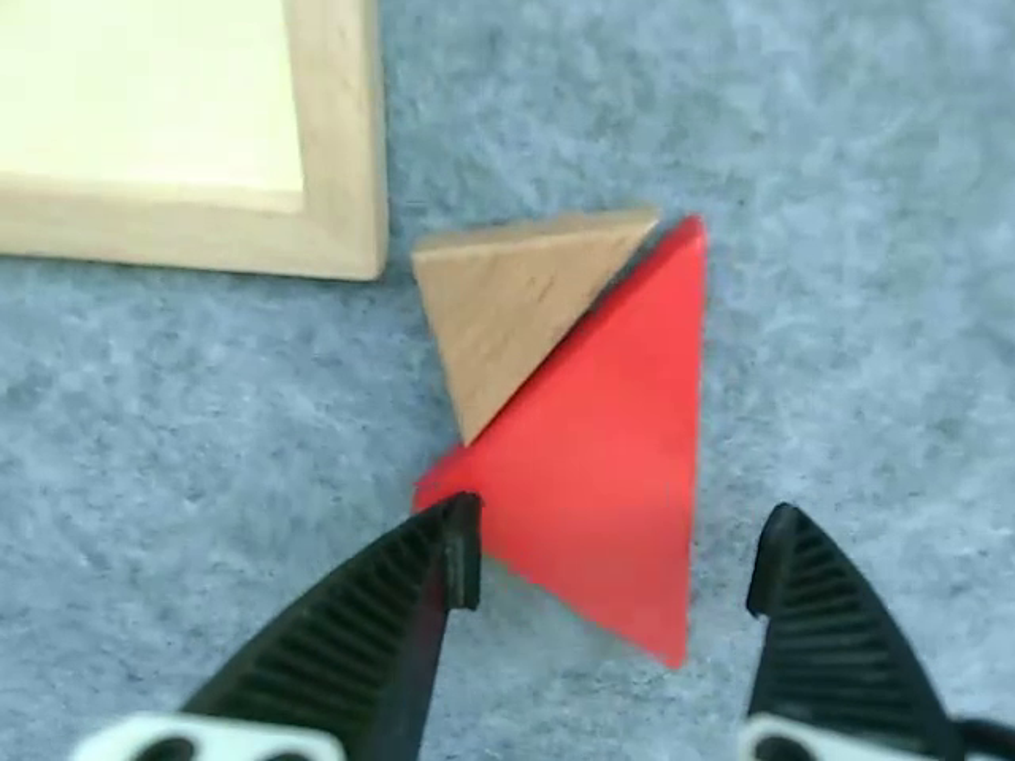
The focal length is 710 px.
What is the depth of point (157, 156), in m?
0.101
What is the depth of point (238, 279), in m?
0.113
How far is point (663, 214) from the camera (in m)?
0.105
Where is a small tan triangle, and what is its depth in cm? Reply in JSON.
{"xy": [505, 289], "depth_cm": 10.4}
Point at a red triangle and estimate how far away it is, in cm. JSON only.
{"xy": [579, 471], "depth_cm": 11.6}
